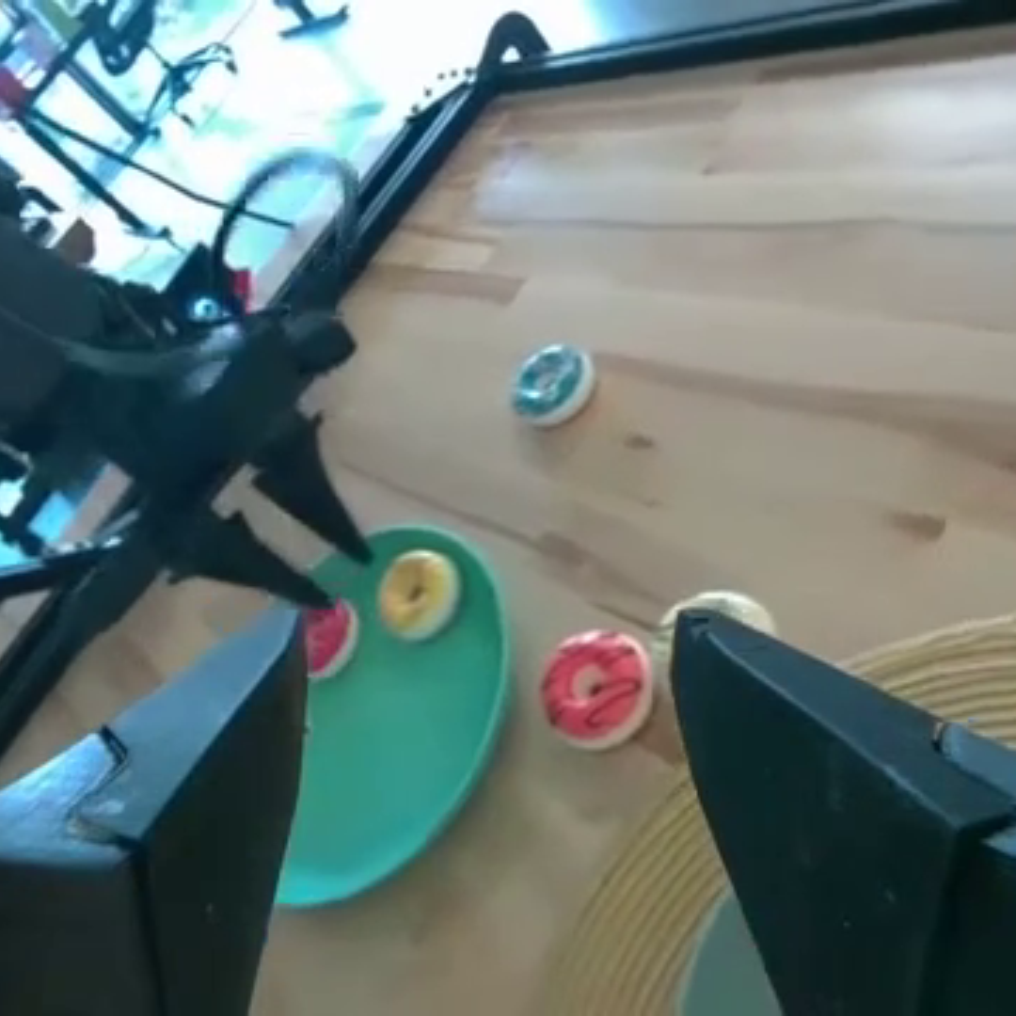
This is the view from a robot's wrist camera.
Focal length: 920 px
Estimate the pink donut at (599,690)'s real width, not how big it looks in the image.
4.6 cm
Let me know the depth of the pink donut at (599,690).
37.8 cm
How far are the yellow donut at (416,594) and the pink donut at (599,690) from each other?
12.4 cm
